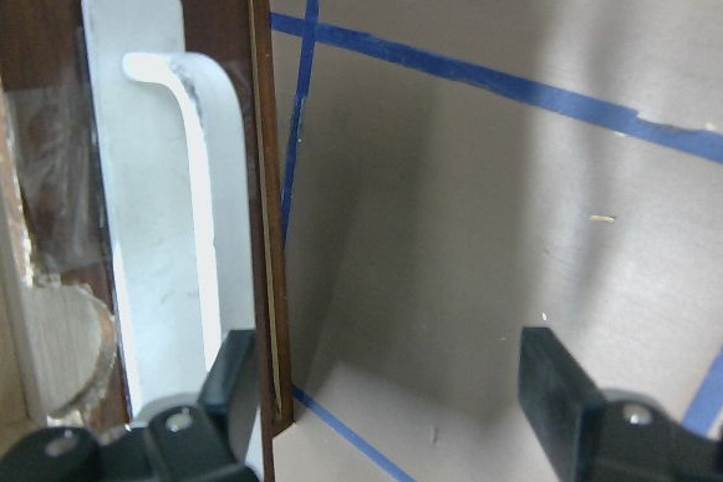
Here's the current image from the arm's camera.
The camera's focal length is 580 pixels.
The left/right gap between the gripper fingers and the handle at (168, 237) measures 6cm to the left.
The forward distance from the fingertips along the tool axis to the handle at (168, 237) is 1cm.
